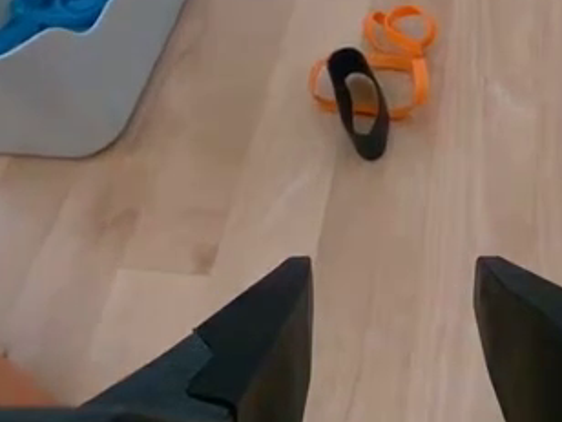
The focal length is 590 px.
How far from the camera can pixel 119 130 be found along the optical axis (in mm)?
328

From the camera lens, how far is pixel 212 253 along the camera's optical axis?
27.8cm

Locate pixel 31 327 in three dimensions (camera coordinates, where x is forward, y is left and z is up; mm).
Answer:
(283, 113, -53)

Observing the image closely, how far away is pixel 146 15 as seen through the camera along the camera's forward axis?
33.5 centimetres

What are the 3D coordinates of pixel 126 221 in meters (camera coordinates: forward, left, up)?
(0.301, 0.075, -0.005)

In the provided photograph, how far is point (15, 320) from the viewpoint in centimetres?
28.8

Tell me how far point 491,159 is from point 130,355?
18.2 cm

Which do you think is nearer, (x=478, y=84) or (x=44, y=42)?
(x=44, y=42)

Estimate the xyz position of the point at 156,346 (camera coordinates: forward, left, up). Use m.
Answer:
(0.262, 0.053, -0.058)

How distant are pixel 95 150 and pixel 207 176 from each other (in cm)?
6.8

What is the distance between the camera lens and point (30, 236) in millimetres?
313

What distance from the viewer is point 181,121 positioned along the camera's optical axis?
327 millimetres

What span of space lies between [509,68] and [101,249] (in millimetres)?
222

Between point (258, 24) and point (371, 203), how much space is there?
0.147 meters

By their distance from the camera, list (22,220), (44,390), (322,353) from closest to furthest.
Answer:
(322,353) → (44,390) → (22,220)

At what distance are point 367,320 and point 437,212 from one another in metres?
0.058

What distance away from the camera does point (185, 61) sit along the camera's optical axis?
1.153 feet

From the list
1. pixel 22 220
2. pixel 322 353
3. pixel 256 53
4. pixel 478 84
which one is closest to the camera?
pixel 322 353

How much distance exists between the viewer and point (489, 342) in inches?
3.81

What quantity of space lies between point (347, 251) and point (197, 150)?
0.335 ft

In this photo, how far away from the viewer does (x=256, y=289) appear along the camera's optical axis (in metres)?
0.092

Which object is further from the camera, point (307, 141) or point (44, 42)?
point (307, 141)

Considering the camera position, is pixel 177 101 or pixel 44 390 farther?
pixel 177 101
